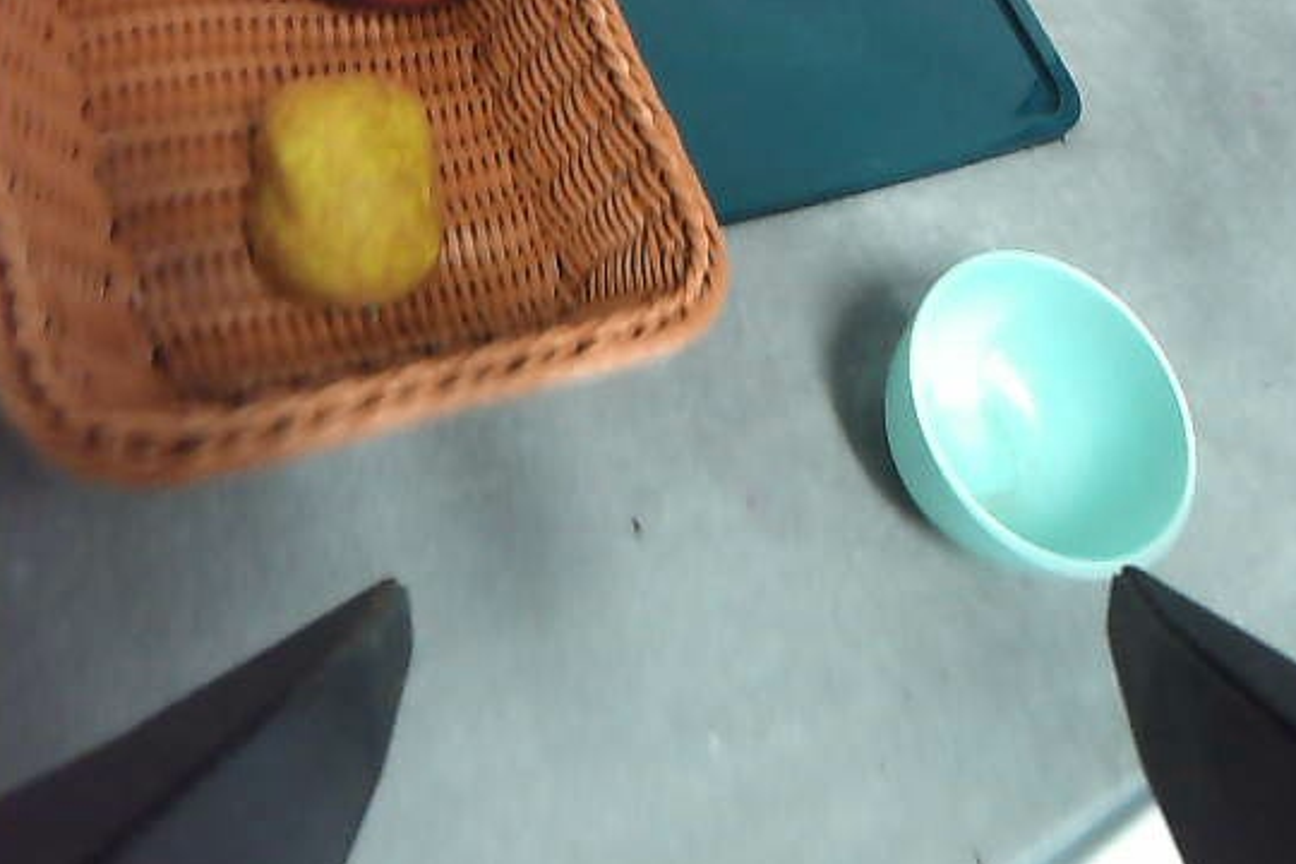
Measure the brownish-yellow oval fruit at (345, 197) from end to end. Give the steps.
True size ≈ 6.7 cm
Endpoints: (345, 78), (345, 303)
Apparent size = 303 − 78 = 225 px
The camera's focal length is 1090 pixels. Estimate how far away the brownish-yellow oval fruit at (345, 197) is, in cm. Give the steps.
Depth = focal length × true size / apparent size = 1090 × 6.7 / 225 = 32.5 cm
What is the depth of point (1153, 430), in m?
0.422
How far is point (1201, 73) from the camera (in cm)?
60.7
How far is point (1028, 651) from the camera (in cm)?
40.7
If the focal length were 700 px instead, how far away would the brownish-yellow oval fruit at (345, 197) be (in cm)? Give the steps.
Depth = focal length × true size / apparent size = 700 × 6.7 / 225 = 20.8 cm
